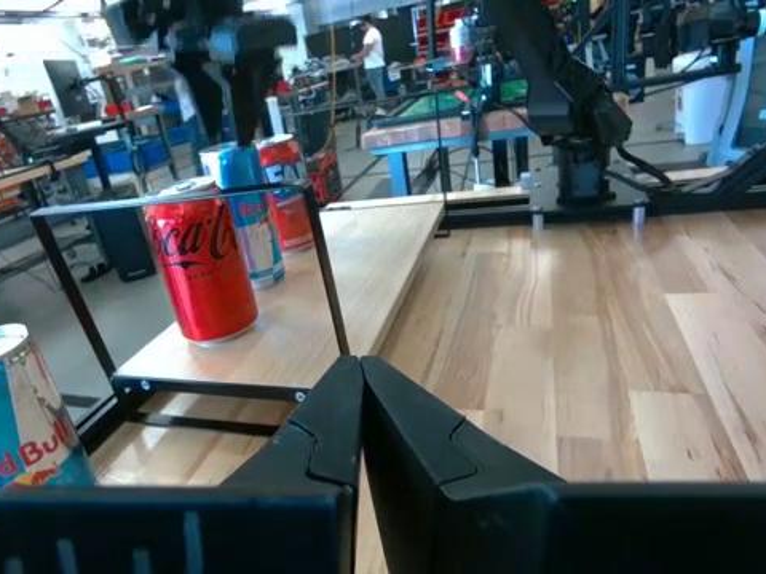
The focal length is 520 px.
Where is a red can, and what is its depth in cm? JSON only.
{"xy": [192, 230], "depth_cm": 37.2}
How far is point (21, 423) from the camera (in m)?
0.259
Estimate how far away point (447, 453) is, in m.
0.065
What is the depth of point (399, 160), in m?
1.801
